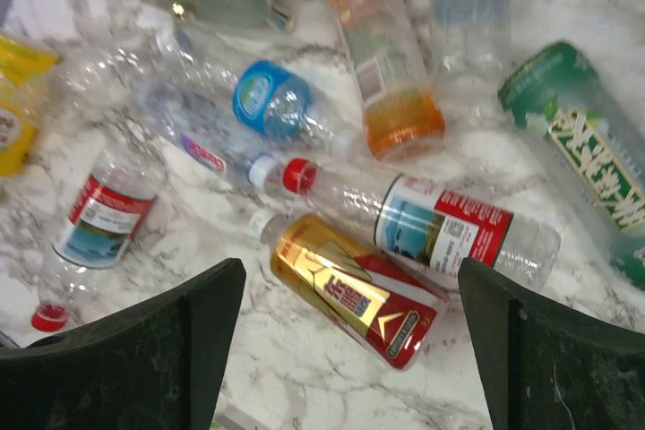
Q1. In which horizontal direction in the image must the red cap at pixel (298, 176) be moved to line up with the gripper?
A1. right

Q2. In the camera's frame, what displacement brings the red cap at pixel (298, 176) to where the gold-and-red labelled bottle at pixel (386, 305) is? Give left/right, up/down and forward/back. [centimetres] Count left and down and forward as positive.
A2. [-7.3, 9.9, -5.1]

